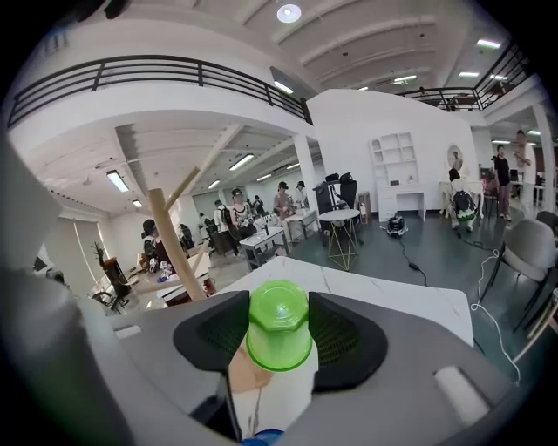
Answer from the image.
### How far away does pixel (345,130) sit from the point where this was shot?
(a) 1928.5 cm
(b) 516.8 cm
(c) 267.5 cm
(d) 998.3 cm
c

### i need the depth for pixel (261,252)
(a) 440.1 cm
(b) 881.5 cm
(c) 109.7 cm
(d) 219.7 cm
d

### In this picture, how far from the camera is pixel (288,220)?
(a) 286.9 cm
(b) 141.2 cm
a

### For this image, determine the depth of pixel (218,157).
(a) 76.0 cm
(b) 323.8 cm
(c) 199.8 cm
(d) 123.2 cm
b

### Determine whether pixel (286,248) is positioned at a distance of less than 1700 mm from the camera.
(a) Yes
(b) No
b

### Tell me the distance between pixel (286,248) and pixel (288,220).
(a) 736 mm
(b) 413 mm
a

